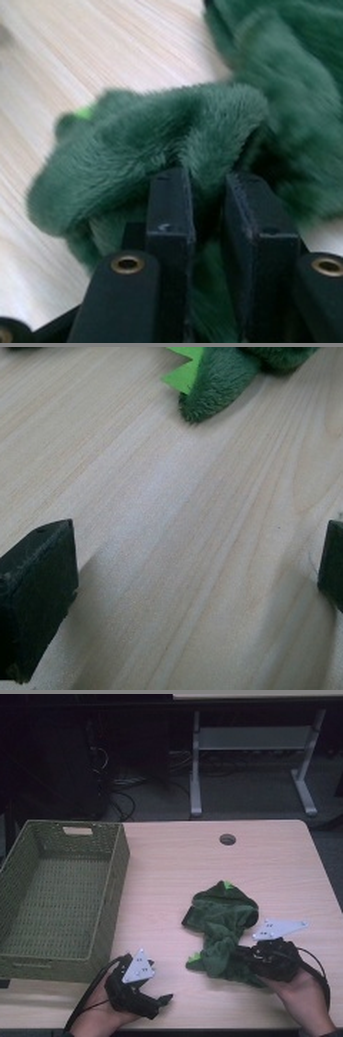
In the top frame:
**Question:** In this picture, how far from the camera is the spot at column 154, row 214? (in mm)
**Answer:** Depth: 78mm.

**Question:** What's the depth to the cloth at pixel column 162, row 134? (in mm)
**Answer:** Roughly 104mm.

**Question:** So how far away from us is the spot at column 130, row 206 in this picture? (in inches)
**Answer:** Maybe 4.2in.

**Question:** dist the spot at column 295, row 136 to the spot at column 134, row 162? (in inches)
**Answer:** Looks like 2.3in.

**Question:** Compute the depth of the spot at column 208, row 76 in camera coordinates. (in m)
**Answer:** Looks like 0.206m.

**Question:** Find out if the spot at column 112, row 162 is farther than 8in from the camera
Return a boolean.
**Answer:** False

